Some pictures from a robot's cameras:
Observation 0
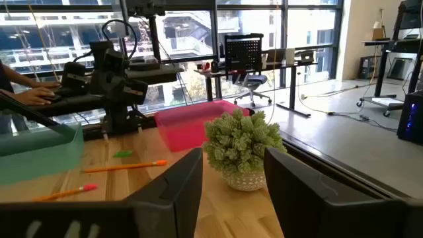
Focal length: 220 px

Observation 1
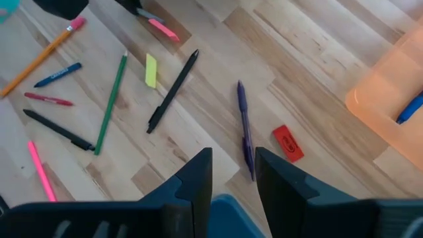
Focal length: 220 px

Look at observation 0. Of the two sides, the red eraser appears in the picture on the left.
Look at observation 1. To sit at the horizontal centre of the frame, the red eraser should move left.
